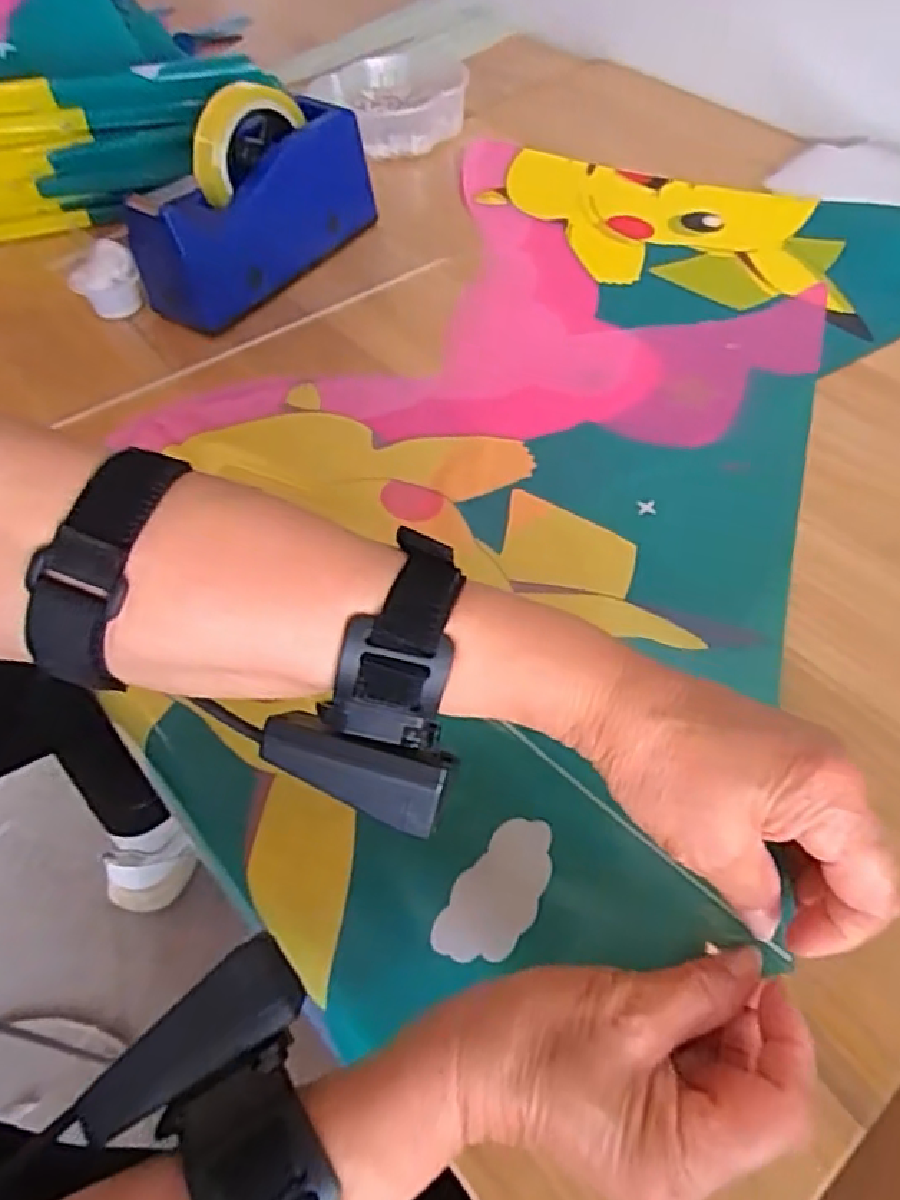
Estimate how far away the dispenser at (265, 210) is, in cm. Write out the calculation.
Opposite edges: (143, 289), (360, 130)
True size ≈ 21.0 cm
Size in the image = sqrt((360 - 143)^2 + (289 - 130)^2) = 269 px
Focal length ≈ 820 px
Depth = focal length * true size / size in the image = 820 * 21.0 / 269 = 64.0 cm
